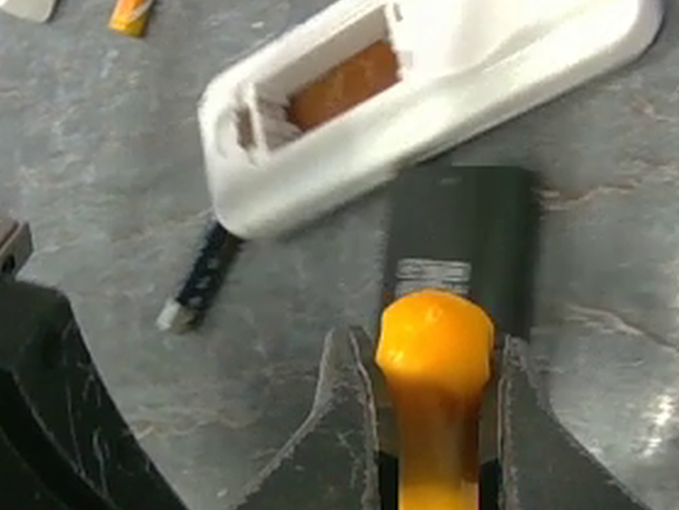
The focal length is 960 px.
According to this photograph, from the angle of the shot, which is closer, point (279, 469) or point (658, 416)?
point (279, 469)

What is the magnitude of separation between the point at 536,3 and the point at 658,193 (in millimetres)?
49

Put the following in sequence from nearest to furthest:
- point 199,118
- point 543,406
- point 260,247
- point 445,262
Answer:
point 543,406 → point 445,262 → point 260,247 → point 199,118

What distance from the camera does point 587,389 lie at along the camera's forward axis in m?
0.207

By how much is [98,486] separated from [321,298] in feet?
0.274

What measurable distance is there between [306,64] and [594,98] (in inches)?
3.03

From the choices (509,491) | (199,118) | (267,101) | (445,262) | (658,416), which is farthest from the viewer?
(199,118)

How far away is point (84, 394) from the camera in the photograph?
19.9cm

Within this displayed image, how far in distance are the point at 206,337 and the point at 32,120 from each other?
0.129 m

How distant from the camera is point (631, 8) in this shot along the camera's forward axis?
0.193 m

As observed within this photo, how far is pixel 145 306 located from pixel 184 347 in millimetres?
24

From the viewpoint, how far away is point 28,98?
37.1 centimetres

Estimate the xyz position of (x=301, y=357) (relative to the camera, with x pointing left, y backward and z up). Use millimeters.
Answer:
(10, -264, -28)

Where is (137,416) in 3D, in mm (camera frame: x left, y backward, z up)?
(62, -306, -50)

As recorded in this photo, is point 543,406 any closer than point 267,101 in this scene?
Yes

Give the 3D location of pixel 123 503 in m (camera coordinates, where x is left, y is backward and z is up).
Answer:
(0.044, -0.204, -0.051)

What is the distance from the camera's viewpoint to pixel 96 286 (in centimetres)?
32.8

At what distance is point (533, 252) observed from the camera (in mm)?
212

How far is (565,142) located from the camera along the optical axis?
8.55 inches

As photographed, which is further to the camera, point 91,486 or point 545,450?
point 91,486

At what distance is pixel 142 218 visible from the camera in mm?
317

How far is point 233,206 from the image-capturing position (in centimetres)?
26.7

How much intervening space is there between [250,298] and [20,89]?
0.503 feet
